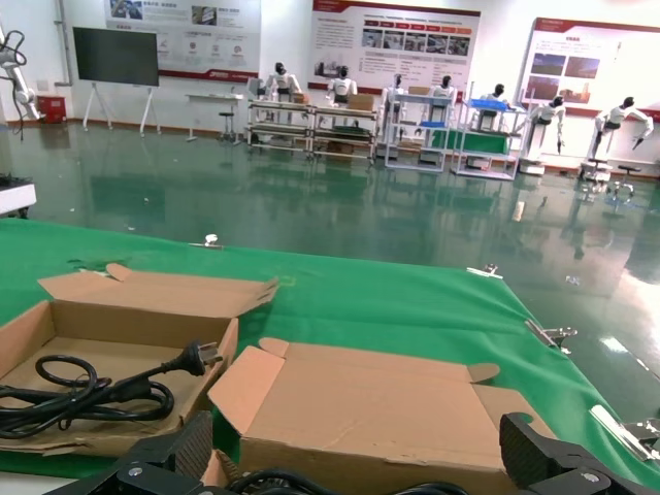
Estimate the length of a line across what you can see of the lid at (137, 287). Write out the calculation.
True span ≈ 31.4 cm
Edge pixels: (40, 279), (270, 300)
Apparent span = √((270 - 40)² + (300 - 279)²) = 231 px
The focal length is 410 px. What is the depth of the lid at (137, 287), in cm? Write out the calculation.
Depth = focal length · true span / apparent span = 410 · 31.4 / 231 = 55.7 cm
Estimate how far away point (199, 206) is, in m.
3.57
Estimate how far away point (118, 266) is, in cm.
69.8
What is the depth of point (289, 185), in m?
4.49
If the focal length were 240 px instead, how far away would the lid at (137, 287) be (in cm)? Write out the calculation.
Depth = focal length · true span / apparent span = 240 · 31.4 / 231 = 32.6 cm
